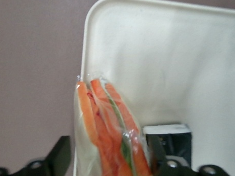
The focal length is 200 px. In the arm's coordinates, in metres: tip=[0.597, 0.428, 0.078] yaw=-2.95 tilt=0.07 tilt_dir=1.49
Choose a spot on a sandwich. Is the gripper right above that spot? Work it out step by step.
Sandwich: pixel (111, 141)
Spot straight below the gripper: (111, 142)
Error right in the image ≈ 0.000 m
Error up in the image ≈ 0.002 m
Image right, in the arm's axes = (cos(yaw), sin(yaw)) = (cos(-2.95), sin(-2.95)) = (-0.982, -0.190)
Image up, in the arm's axes = (-sin(yaw), cos(yaw)) = (0.190, -0.982)
Move = error right · image right + error up · image up = 0.000 · (-0.982, -0.190) + 0.002 · (0.190, -0.982) = (0.000, -0.002) m
Target = tip + move = (0.597, 0.428) + (0.000, -0.002) = (0.597, 0.426) m
Distance to move = √(0.000² + (-0.002)²) = 0.002 m
Lined up (within 0.02 m)? 0.002 < 0.02, so yes
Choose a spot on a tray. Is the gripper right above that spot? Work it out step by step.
Tray: pixel (187, 63)
Spot straight below the gripper: (111, 142)
Error right in the image ≈ 0.083 m
Error up in the image ≈ 0.048 m
Image right, in the arm's axes = (cos(yaw), sin(yaw)) = (cos(-2.95), sin(-2.95)) = (-0.982, -0.190)
Image up, in the arm's axes = (-sin(yaw), cos(yaw)) = (0.190, -0.982)
Move = error right · image right + error up · image up = 0.083 · (-0.982, -0.190) + 0.048 · (0.190, -0.982) = (-0.072, -0.063) m
Target = tip + move = (0.597, 0.428) + (-0.072, -0.063) = (0.525, 0.365) m
Distance to move = √((-0.072)² + (-0.063)²) = 0.096 m
Lined up (within 0.02 m)? 0.096 ≥ 0.02, so no
